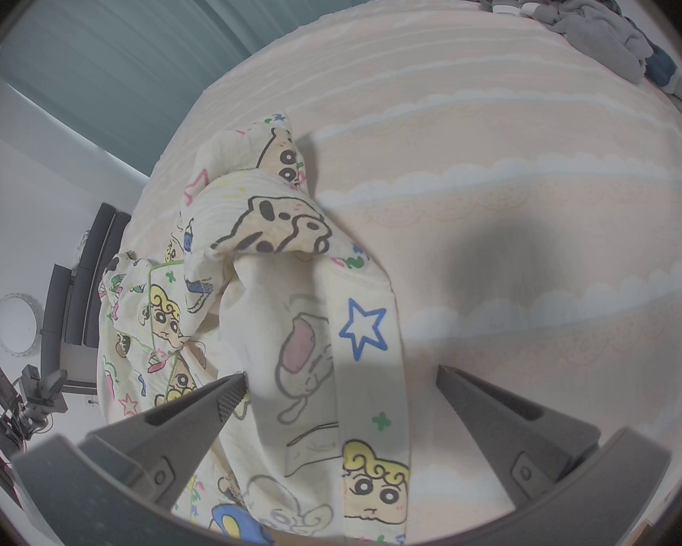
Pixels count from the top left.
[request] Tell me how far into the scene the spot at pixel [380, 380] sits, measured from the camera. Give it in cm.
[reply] 8.3 cm
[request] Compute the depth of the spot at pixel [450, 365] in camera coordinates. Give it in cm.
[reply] 7.6 cm
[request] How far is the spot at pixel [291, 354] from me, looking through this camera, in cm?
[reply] 7.0 cm
